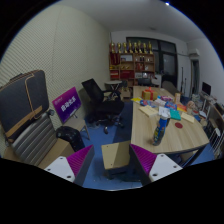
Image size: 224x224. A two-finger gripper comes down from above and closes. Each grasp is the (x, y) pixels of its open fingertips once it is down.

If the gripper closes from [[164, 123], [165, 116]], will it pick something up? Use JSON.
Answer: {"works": true}

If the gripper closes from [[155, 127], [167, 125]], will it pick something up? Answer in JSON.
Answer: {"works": false, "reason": "slips"}

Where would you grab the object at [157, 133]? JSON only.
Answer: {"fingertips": [[156, 117], [169, 122]]}

